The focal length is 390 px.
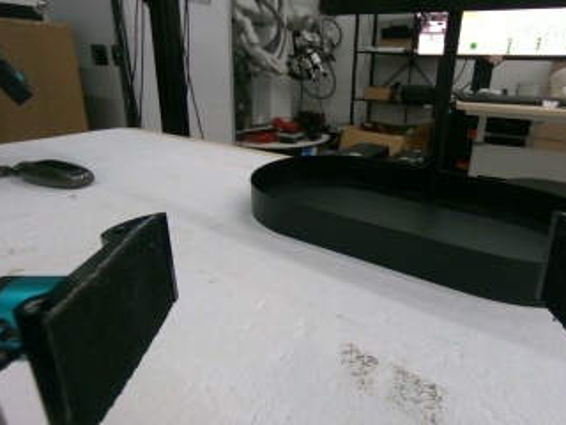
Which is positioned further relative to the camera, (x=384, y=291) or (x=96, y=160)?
(x=96, y=160)

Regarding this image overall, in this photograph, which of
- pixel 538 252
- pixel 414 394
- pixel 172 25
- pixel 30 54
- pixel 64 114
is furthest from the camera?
pixel 64 114

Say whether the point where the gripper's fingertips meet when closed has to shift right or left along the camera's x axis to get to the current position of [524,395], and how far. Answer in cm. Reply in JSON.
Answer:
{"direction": "right", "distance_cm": 8.6}

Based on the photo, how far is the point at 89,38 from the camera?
2122mm

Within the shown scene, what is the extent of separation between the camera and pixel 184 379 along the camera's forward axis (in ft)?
0.569

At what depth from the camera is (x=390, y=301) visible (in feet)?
0.733

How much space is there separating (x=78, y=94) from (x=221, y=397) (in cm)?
209.3

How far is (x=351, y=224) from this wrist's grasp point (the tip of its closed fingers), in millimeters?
156

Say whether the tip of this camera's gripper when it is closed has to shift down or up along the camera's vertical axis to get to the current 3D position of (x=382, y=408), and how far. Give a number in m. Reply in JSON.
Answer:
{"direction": "down", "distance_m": 0.074}

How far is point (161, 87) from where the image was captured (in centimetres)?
143.3

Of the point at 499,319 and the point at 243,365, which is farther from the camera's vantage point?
the point at 499,319

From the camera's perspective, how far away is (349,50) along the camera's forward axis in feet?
10.971

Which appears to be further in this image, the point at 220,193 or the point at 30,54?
the point at 30,54

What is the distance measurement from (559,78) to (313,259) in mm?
1641

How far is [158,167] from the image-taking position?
49.6cm

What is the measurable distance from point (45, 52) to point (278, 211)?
192.9 centimetres

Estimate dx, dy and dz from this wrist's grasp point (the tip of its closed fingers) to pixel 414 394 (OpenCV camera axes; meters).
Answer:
(0.039, 0.072, 0.050)

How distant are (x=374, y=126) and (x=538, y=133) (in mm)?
1243

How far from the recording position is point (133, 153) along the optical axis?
56.0 cm

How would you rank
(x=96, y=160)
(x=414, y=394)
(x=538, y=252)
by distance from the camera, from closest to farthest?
(x=414, y=394), (x=538, y=252), (x=96, y=160)

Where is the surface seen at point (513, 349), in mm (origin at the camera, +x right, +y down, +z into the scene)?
(115, 69, 182)

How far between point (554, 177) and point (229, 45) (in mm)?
2102

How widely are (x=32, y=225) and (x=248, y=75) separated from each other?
3011 millimetres

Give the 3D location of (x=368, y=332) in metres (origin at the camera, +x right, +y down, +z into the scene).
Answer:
(0.045, 0.063, 0.199)

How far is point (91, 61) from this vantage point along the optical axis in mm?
2181

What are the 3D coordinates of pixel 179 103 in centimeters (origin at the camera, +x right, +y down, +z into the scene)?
(-38.1, -40.5, 146.4)

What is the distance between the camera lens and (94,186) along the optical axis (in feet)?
1.381
